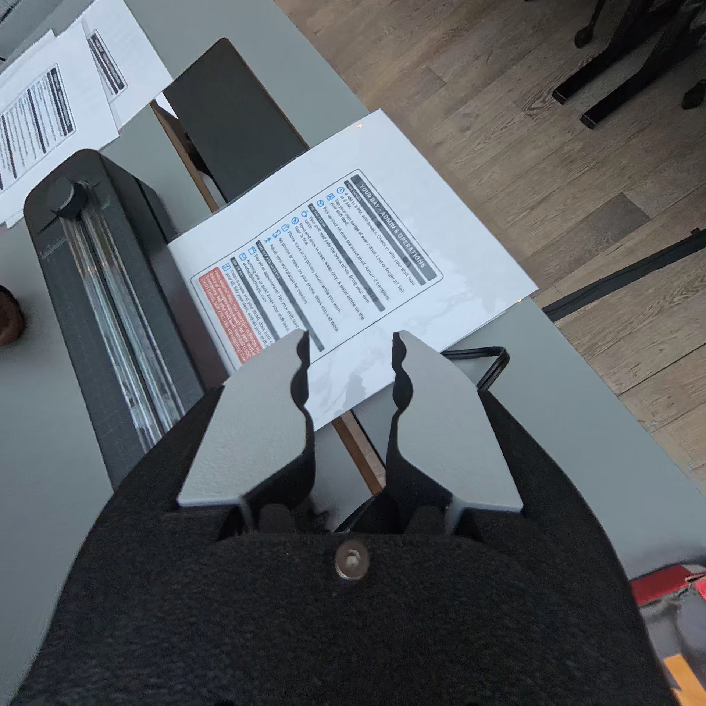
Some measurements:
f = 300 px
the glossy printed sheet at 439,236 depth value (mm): 243
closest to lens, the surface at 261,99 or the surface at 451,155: surface at 261,99
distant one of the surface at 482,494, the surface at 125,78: surface at 125,78
